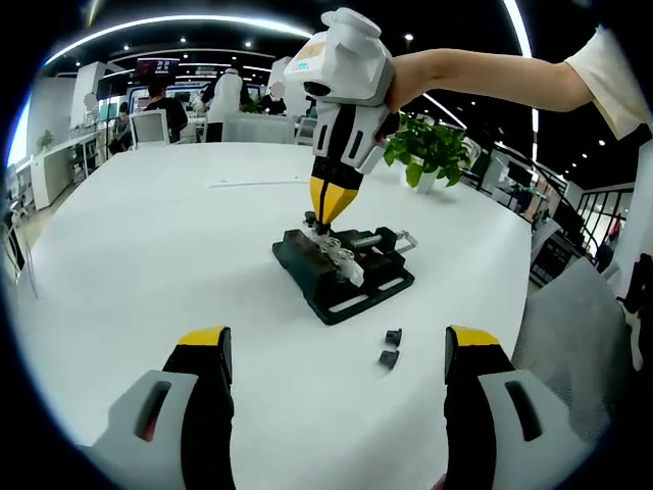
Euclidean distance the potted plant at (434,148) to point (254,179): 24.6 in
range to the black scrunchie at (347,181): black scrunchie not visible
